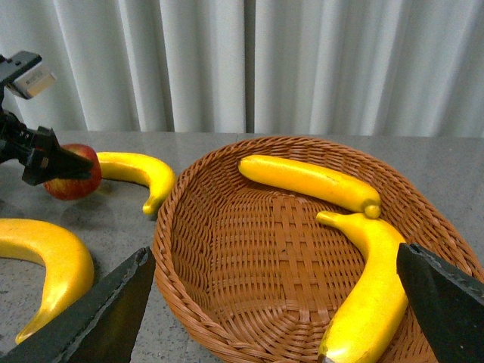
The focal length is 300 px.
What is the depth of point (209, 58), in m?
0.60
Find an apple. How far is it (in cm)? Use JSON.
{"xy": [66, 189], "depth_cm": 36.3}
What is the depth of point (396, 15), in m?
0.52
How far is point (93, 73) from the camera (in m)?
0.61
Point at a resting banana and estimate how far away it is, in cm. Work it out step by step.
Pixel: (323, 183)
Opposite edges: (242, 159), (380, 202)
Apparent size = √((380 - 242)² + (202 - 159)²) = 145 px
Real size ≈ 17.6 cm
Depth = focal length × real size / apparent size = 300 × 17.6 / 145 = 36.4 cm
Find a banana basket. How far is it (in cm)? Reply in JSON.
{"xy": [255, 280], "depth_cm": 27.7}
